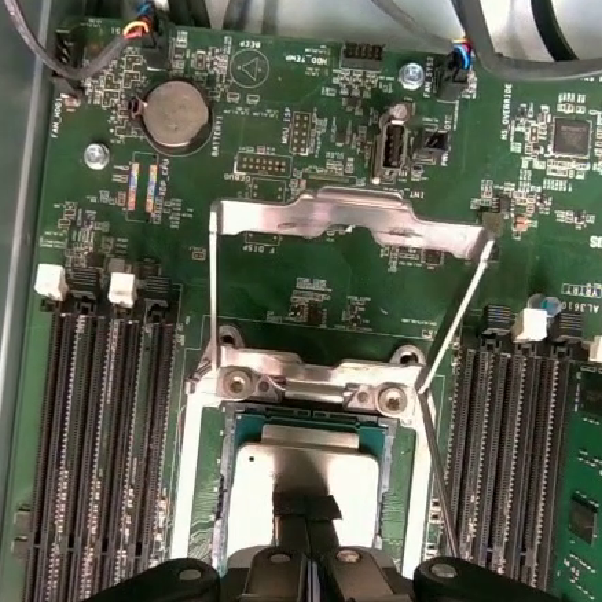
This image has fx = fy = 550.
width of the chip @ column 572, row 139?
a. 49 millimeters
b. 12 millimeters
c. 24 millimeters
b
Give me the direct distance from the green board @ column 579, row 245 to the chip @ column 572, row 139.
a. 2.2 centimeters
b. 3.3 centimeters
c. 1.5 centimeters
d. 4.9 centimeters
b
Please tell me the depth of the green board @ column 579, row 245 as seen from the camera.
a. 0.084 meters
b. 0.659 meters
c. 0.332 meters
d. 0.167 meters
d
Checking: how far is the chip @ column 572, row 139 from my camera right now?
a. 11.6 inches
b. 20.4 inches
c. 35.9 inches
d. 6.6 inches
d
